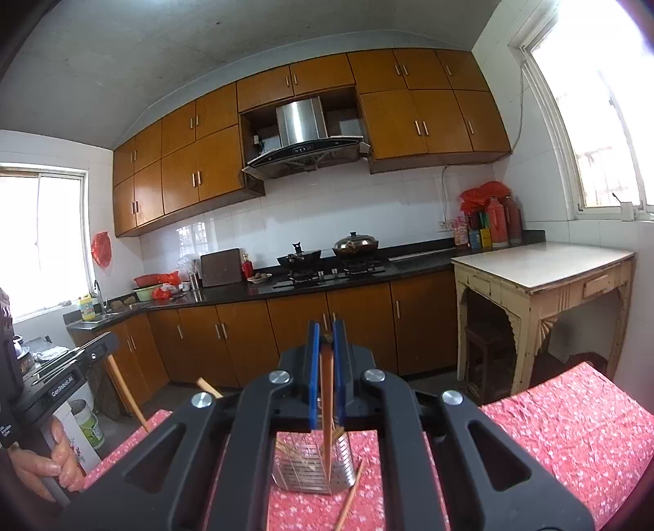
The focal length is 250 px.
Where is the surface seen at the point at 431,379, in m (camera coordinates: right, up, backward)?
(0.685, -0.734, -1.420)

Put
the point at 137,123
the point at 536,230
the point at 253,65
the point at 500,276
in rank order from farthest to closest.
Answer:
the point at 137,123 → the point at 253,65 → the point at 536,230 → the point at 500,276

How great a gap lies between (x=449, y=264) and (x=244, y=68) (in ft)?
6.907

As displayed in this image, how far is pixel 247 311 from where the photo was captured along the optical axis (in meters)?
1.510

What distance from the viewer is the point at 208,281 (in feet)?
6.663

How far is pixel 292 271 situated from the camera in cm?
170.8

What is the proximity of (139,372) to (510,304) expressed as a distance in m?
2.280

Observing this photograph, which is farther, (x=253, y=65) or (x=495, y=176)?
(x=495, y=176)

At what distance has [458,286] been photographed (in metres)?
1.261

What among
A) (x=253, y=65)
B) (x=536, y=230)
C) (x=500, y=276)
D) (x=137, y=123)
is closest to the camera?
(x=500, y=276)

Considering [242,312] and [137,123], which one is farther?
[137,123]

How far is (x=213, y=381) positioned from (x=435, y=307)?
166.4 cm

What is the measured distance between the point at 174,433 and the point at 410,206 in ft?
6.538

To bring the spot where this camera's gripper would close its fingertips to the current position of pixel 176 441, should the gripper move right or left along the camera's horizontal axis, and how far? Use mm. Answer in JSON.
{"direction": "left", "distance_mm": 44}

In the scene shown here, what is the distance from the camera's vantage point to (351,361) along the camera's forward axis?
0.090 metres

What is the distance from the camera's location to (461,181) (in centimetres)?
176.0

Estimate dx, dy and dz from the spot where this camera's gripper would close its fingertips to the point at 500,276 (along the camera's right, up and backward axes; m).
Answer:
(0.613, 0.001, -0.603)

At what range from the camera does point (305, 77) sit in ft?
4.761

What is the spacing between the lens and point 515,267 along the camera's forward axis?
0.786 m

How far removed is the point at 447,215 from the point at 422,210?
216mm

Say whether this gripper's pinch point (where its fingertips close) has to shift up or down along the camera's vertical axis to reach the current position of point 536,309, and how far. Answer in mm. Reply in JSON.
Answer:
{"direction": "down", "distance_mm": 95}

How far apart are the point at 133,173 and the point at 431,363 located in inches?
114.53

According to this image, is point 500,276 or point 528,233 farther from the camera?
point 528,233

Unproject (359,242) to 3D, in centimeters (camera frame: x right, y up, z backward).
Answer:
(21.3, 15.3, -157.7)

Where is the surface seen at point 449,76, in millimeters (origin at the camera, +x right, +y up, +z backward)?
(930, 1429, -1314)

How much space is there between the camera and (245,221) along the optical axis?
6.635 ft

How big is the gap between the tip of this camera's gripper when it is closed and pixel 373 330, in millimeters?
1379
